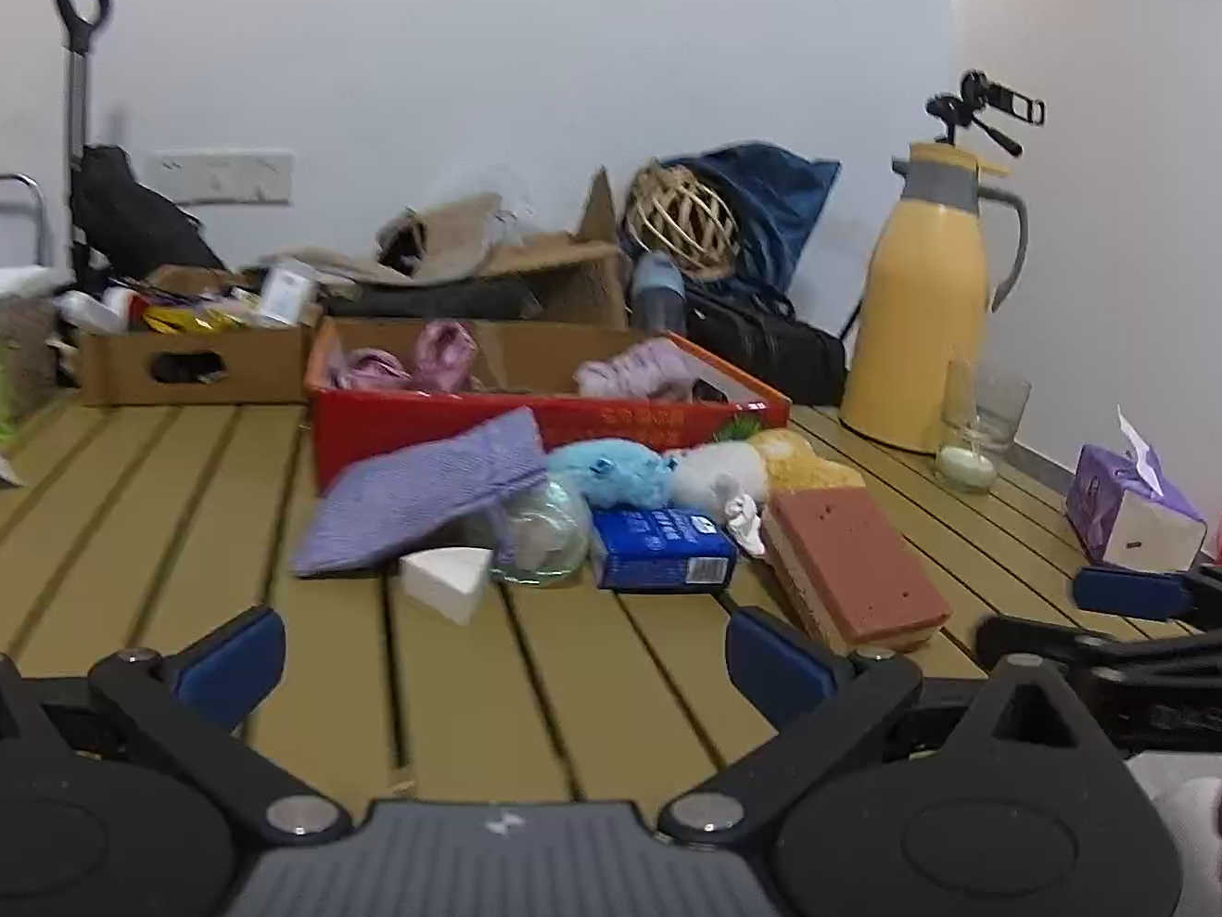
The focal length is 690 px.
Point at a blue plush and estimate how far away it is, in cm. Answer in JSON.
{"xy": [609, 471], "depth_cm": 37.2}
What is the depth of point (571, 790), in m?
0.223
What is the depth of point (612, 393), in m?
0.602
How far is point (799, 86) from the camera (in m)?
1.153
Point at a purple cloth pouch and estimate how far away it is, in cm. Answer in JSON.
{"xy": [419, 488], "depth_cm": 34.8}
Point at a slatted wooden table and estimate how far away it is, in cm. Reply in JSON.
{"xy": [95, 566], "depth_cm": 31.8}
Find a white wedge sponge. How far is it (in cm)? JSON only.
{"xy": [447, 576], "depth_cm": 31.5}
